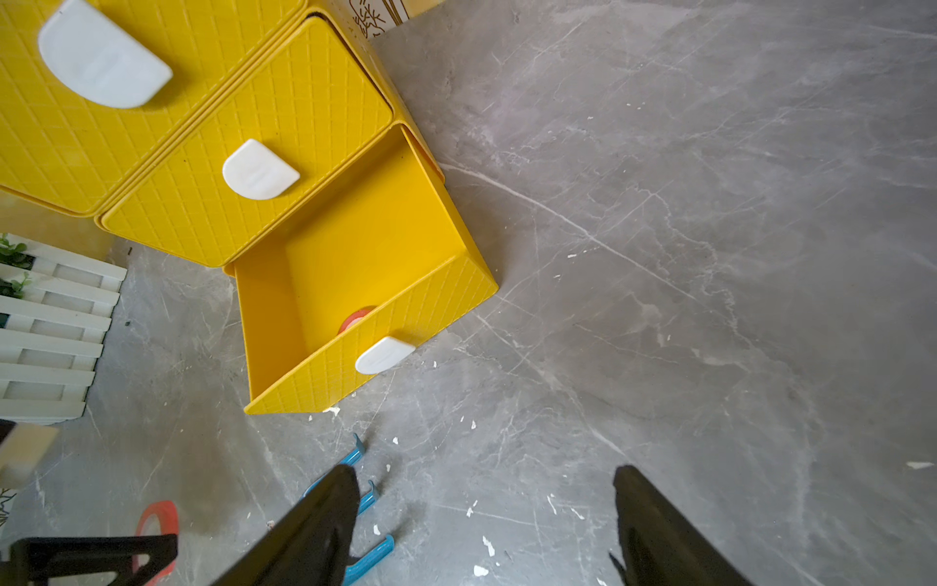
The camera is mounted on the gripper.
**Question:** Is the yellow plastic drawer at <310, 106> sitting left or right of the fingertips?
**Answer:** Left

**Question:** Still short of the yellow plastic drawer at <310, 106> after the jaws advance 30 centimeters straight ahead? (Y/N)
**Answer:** N

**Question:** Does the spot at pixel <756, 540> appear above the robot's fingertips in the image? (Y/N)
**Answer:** N

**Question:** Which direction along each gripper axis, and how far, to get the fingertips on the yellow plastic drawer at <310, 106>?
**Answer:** Left 10.8 centimeters, up 9.5 centimeters, forward 17.1 centimeters

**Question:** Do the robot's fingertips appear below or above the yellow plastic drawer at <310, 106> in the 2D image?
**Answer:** Below

